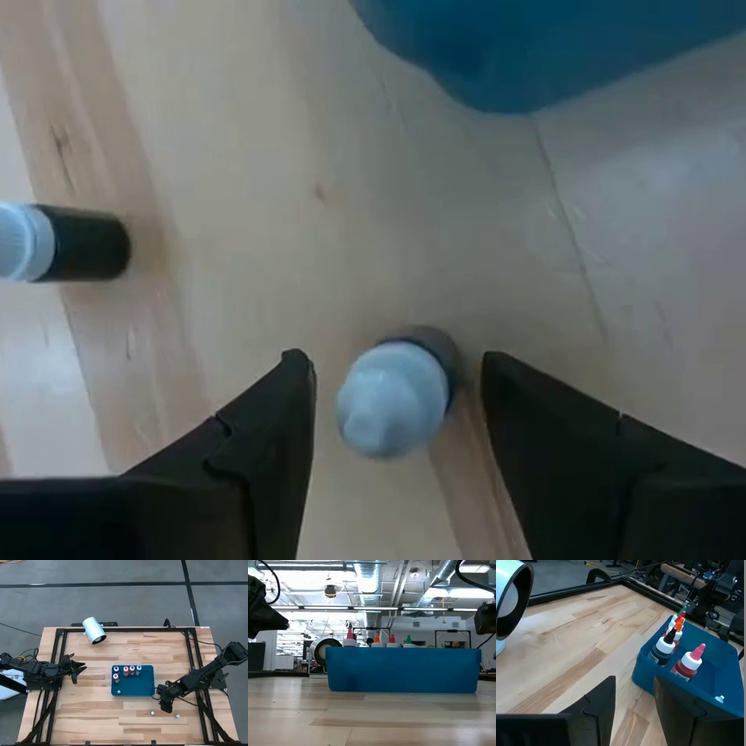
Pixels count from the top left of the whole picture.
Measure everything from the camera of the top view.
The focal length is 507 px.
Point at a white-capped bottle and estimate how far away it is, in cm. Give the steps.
Position in the image: (387, 396)
Endpoints: (352, 369), (445, 415)
Apparent size = √((445 − 352)² + (415 − 369)²) = 104 px
Physical size ≈ 1.8 cm
Distance = focal length × physical size ÷ apparent size = 507 × 1.8 ÷ 104 = 8.8 cm
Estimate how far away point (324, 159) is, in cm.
12.2
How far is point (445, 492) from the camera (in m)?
0.116
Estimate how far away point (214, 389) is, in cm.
13.3
